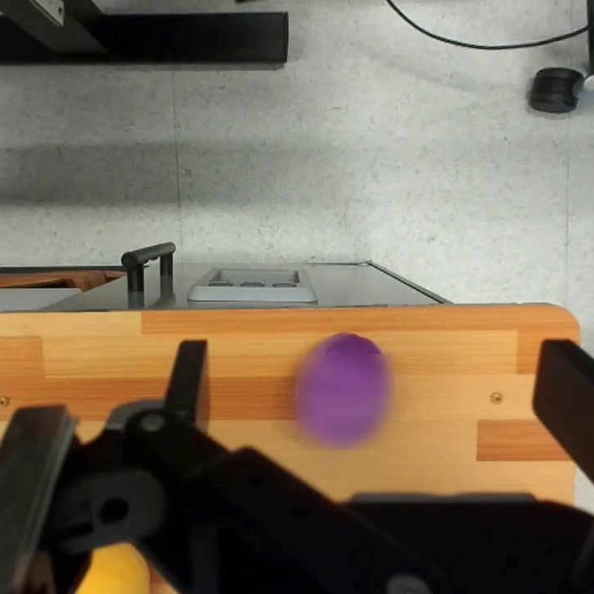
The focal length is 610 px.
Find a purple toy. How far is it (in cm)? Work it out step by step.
Location: (343, 378)
Edge pixels: (343, 333), (343, 445)
Apparent span = 445 - 333 = 112 px
Real span ≈ 7.4 cm
Distance = focal length × real span / apparent span = 610 × 7.4 / 112 = 40.3 cm
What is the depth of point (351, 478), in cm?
42.0
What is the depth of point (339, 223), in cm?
97.2
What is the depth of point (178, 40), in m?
0.921
